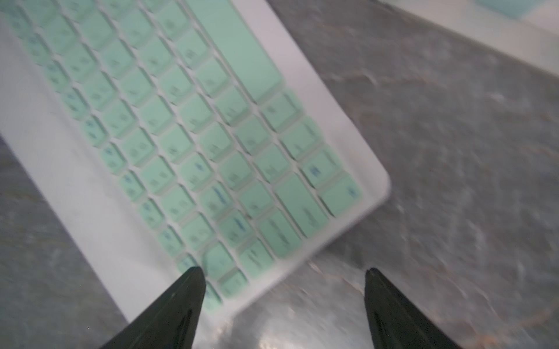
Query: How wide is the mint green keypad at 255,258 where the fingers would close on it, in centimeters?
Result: Looks like 1.5 centimeters.
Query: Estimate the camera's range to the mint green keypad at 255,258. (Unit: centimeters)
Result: 10.3 centimeters or so.
